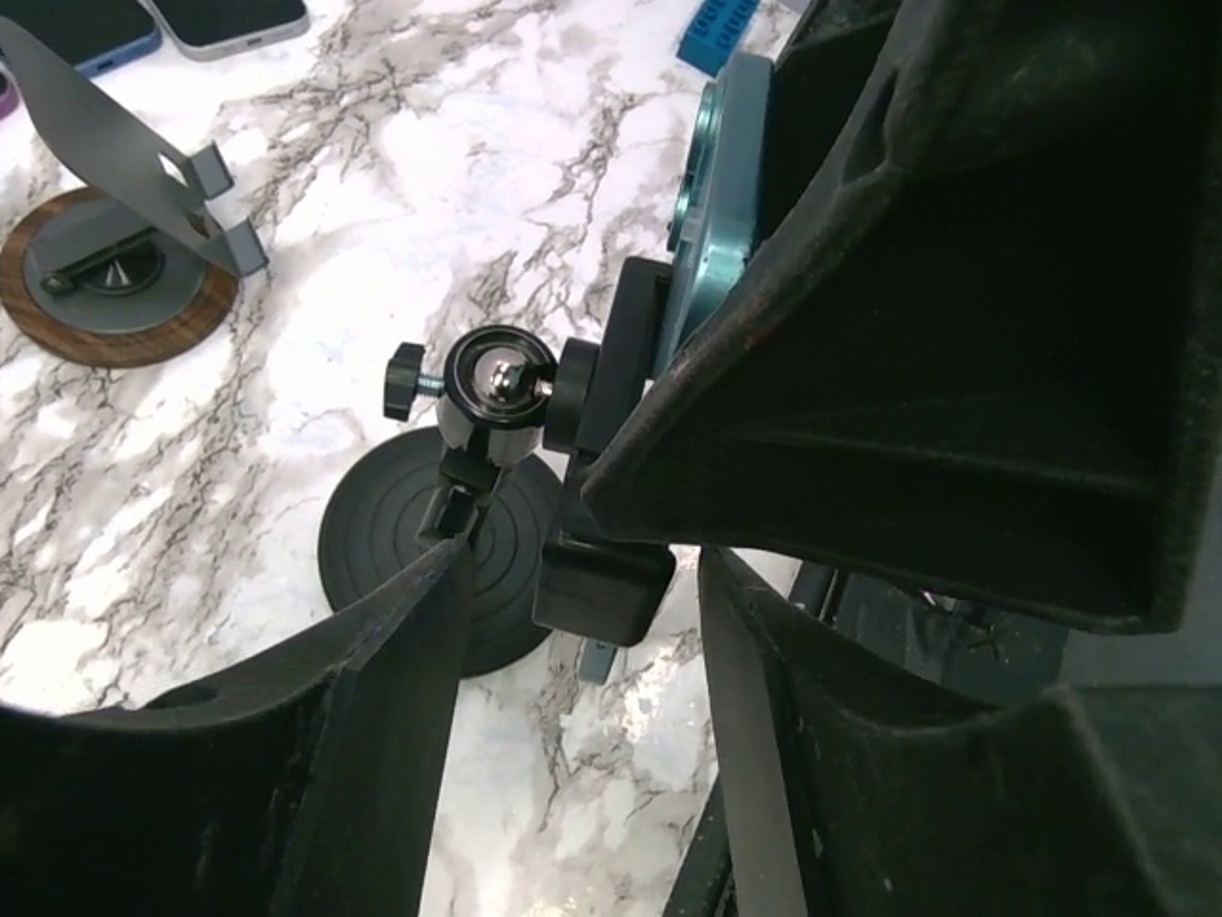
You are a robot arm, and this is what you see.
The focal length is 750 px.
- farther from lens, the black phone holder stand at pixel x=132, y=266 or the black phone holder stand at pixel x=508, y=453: black phone holder stand at pixel x=132, y=266
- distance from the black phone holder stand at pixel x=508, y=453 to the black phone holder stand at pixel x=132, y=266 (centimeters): 25.4
